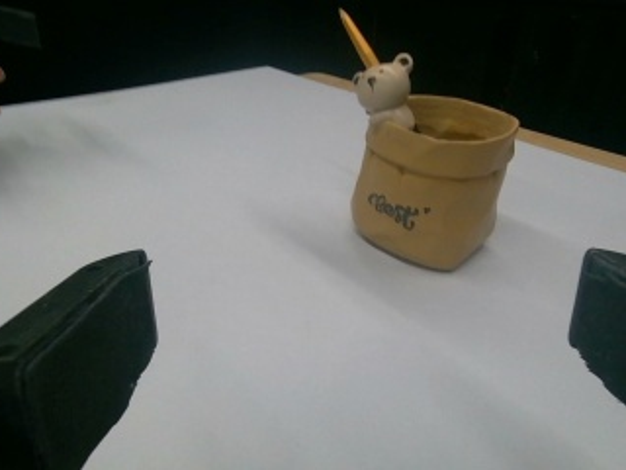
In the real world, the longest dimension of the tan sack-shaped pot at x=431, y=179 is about 4.0 inches.
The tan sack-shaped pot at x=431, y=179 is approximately 2.8 inches in width.
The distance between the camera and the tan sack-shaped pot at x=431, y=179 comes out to 8.3 inches.
